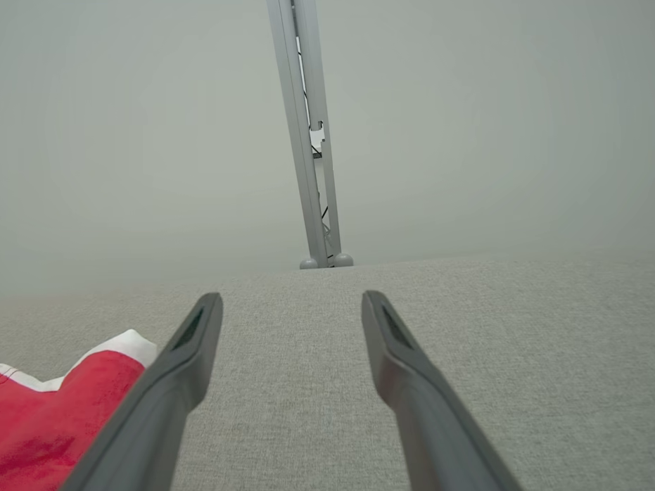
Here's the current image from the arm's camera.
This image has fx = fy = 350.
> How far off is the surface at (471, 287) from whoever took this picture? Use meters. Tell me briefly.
From the viewpoint of this photo, the surface at (471, 287) is 0.349 meters away.
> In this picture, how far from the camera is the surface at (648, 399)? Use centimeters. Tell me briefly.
The distance between the lens and the surface at (648, 399) is 21.5 centimeters.
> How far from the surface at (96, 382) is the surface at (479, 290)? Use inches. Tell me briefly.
Measured in 3D, the distance from the surface at (479, 290) to the surface at (96, 382) is 12.7 inches.
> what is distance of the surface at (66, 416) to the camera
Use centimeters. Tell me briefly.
Seen from the camera, the surface at (66, 416) lies at a depth of 16.9 centimeters.
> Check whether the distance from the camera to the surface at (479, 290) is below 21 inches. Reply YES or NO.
YES.
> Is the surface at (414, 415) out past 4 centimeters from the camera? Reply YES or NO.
YES.
